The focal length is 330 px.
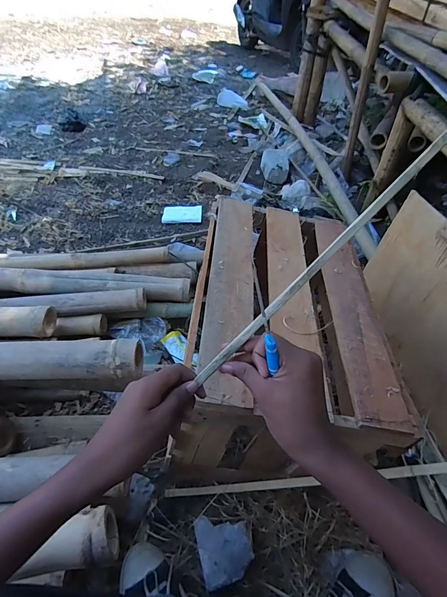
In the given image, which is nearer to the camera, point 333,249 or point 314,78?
point 333,249

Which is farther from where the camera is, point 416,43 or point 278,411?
point 416,43

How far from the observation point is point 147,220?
1.496 m

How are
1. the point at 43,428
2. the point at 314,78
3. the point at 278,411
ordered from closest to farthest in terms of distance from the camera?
the point at 278,411 → the point at 43,428 → the point at 314,78

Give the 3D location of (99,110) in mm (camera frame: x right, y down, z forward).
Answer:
(-906, -1370, 2434)

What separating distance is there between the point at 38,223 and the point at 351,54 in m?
1.559

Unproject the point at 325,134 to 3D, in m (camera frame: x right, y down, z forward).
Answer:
(0.618, -0.996, 2.026)

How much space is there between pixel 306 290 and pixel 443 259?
0.388 metres

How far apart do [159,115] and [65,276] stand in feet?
6.092

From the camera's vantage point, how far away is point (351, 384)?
1.740 ft

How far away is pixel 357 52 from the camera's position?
1.427 metres

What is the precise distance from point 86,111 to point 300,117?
5.022ft

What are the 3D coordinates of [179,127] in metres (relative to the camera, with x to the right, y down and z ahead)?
(-0.302, -1.159, 2.266)

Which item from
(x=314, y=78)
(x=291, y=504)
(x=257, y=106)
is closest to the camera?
(x=291, y=504)

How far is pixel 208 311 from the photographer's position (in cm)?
57.8

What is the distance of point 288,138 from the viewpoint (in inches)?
79.08

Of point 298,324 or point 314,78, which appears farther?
point 314,78

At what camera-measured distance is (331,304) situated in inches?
25.65

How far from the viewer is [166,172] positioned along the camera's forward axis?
5.889 ft

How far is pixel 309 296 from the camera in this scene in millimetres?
651

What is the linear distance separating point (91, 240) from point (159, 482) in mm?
1002

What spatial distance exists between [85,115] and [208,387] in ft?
8.445

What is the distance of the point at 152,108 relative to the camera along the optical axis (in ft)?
8.084
